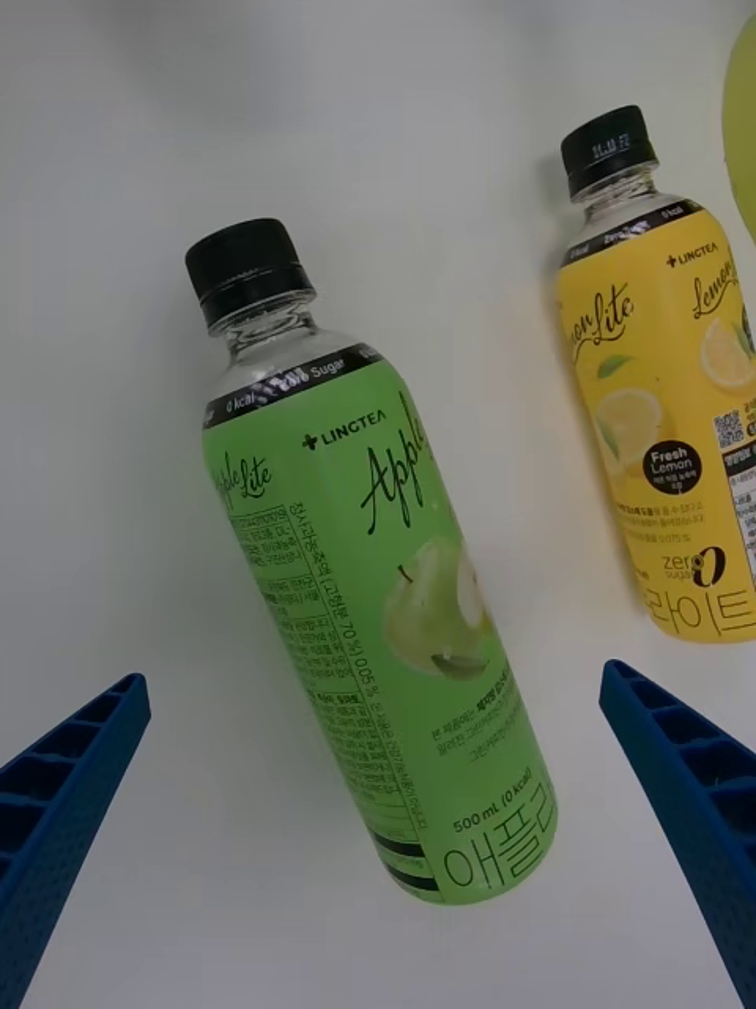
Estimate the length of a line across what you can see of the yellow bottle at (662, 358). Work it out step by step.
Physical size: about 20.2 cm
Edge pixels: (607, 114), (727, 640)
Apparent size = sqrt((727 - 607)^2 + (640 - 114)^2) = 540 px
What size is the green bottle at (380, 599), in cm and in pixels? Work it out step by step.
Physical size: about 20.2 cm
Edge pixels: (222, 230), (504, 889)
Apparent size = sqrt((504 - 222)^2 + (889 - 230)^2) = 717 px
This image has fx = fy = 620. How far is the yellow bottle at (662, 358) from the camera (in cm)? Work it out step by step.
Depth = focal length * physical size / apparent size = 620 * 20.2 / 540 = 23.2 cm
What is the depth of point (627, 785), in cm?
29.1
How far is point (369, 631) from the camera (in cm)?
16.3
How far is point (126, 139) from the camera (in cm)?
18.9
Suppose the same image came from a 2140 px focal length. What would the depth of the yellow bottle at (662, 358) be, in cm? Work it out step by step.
Depth = focal length * physical size / apparent size = 2140 * 20.2 / 540 = 80.1 cm
